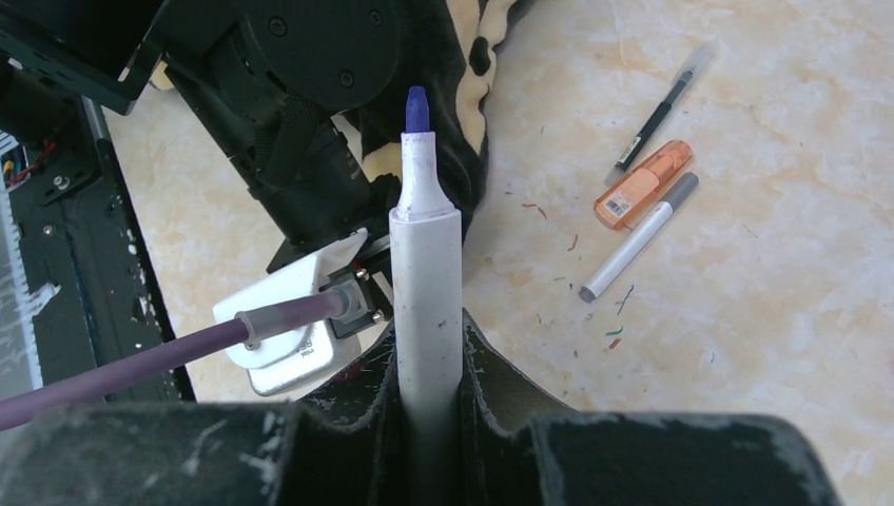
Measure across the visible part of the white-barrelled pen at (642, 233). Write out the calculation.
Physical size ≈ 12.3 cm
Opposite edges: (583, 299), (695, 175)
Size in pixels = √((695 − 583)² + (299 − 175)²) = 167 px
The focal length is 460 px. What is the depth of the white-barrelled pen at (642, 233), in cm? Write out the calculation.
Distance = focal length × physical size / size in pixels = 460 × 12.3 / 167 = 33.9 cm
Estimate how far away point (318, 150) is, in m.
0.226
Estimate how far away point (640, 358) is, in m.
0.312
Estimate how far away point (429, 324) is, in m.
0.087
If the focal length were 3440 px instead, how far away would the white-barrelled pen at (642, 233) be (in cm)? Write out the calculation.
Distance = focal length × physical size / size in pixels = 3440 × 12.3 / 167 = 253.4 cm
